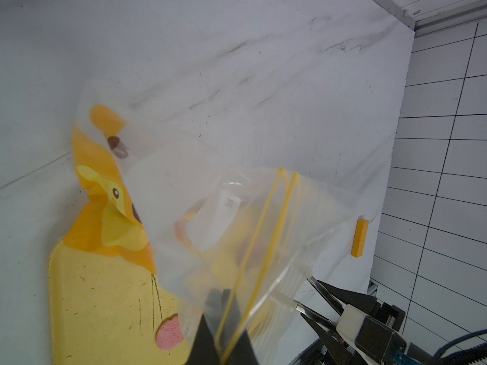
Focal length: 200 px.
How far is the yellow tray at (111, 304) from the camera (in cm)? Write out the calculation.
True span ~ 13.4 cm
Opposite edges: (49, 303), (176, 303)
Span in pixels = 176 - 49 = 127 px
Depth = focal length * true span / span in pixels = 200 * 13.4 / 127 = 21.1 cm
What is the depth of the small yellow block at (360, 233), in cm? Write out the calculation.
True span ~ 9.6 cm
Opposite edges: (356, 257), (363, 219)
Span in pixels = sqrt((363 - 356)**2 + (257 - 219)**2) = 39 px
Depth = focal length * true span / span in pixels = 200 * 9.6 / 39 = 49.2 cm
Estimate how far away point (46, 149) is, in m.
0.169
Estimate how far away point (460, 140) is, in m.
0.498
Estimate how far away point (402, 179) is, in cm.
59.6
